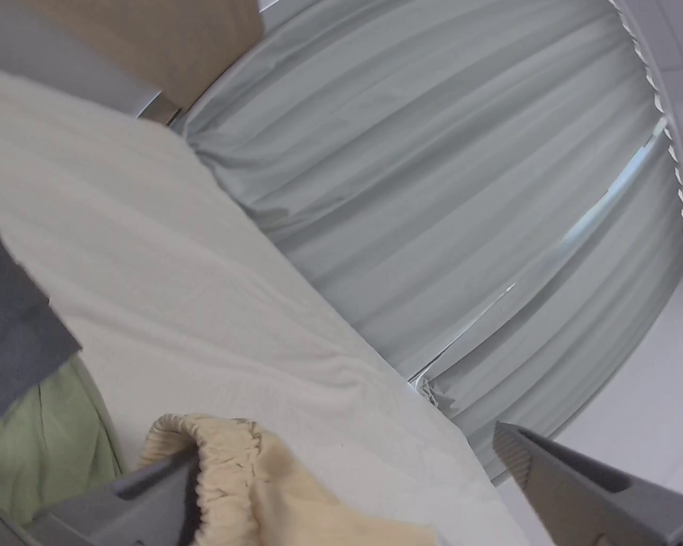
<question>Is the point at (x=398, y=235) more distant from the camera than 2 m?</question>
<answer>Nope.</answer>
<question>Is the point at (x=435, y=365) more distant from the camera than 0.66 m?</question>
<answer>Yep.</answer>
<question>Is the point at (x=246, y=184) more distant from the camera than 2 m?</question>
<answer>Nope.</answer>
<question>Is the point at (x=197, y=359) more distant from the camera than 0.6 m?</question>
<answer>Nope.</answer>
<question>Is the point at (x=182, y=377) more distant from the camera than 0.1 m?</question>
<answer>Yep.</answer>
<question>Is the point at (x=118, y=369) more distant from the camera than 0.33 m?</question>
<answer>Nope.</answer>
